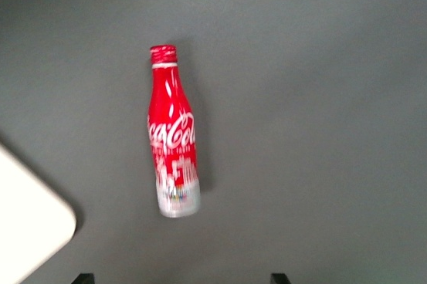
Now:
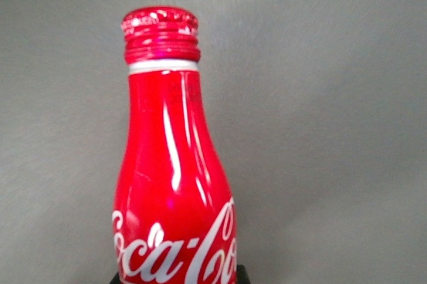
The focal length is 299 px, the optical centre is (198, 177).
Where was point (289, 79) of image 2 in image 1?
[233, 55]
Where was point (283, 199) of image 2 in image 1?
[231, 128]
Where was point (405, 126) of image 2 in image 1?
[305, 84]
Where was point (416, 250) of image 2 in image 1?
[314, 163]
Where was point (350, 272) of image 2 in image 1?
[273, 176]
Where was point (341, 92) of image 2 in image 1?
[265, 63]
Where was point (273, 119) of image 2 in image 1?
[224, 79]
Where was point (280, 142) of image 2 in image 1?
[229, 93]
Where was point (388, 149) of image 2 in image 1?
[295, 98]
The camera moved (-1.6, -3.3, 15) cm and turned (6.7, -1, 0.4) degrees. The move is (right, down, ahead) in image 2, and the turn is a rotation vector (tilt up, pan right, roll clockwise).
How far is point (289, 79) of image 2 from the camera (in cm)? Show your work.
Match in image 1: (233, 55)
Lens distortion: small
With the camera's turn undone = (233, 55) rotated by (-6.7, 1, -0.4) degrees = (236, 94)
Parallax in x = 236 - 289 = -53 px
Pixels from centre = 236 - 198 = 38 px
Depth = (focal length × move right - pixels from centre × move ahead) / parallax = (299 × (-1.6) - 38 × 15) / (-53) = (-478.4 - 570) / (-53) = -1048.4 / (-53) = 19.8 cm
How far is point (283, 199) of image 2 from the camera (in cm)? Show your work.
Match in image 1: (231, 128)
Lens distortion: small
With the camera's turn undone = (231, 128) rotated by (-6.7, 1, -0.4) degrees = (236, 163)
Parallax in x = 236 - 283 = -47 px
Pixels from centre = 236 - 198 = 38 px
Depth = (focal length × move right - pixels from centre × move ahead) / parallax = (299 × (-1.6) - 38 × 15) / (-47) = (-478.4 - 570) / (-47) = -1048.4 / (-47) = 22.3 cm
